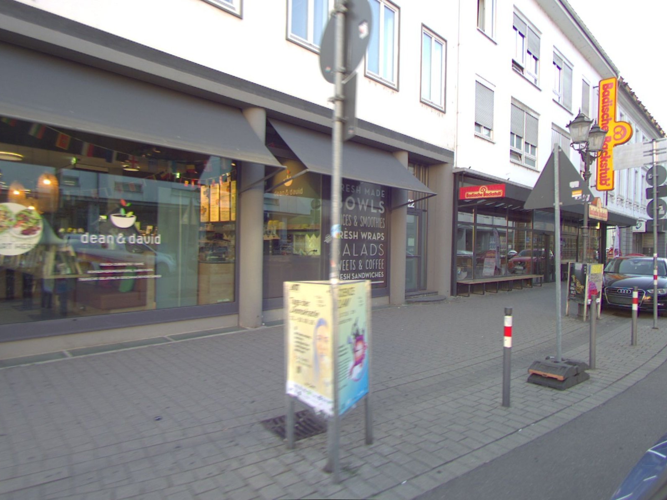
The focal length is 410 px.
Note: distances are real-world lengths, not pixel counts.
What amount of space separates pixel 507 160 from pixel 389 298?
757 centimetres

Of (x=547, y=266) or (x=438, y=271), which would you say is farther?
(x=547, y=266)

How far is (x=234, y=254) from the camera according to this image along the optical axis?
773cm

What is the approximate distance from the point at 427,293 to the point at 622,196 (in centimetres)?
2228

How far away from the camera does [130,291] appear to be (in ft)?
41.7

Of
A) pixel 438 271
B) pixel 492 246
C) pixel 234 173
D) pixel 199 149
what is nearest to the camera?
pixel 199 149

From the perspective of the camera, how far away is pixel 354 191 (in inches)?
385

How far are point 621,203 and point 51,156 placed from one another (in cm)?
3072

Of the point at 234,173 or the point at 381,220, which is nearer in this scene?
the point at 234,173

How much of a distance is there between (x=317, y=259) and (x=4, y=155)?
18.5ft

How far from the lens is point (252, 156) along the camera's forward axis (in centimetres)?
620

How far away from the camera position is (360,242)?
32.8 feet

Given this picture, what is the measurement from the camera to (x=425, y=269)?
12.4 metres

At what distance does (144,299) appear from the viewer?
11.2 m

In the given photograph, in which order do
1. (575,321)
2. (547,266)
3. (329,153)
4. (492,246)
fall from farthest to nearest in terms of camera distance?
(547,266) → (492,246) → (575,321) → (329,153)

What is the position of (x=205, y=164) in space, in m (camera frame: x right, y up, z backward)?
(-2.50, 1.61, -8.05)

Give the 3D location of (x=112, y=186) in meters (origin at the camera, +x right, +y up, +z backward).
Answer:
(-12.00, 3.32, -22.28)

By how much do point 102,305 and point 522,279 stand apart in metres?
14.4

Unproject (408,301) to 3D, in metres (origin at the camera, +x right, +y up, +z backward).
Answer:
(1.95, -1.27, -10.75)

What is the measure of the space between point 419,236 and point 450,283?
1.67 metres

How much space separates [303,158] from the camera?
23.2 feet

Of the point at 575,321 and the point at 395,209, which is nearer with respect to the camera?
the point at 575,321

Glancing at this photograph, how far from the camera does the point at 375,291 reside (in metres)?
10.4
